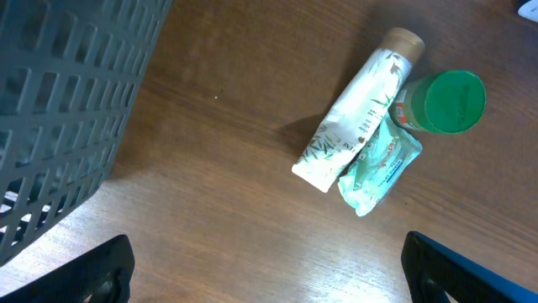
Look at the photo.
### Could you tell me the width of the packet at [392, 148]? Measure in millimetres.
59

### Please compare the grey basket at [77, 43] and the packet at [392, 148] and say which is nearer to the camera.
grey basket

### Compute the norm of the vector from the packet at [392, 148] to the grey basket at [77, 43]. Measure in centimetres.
31.7

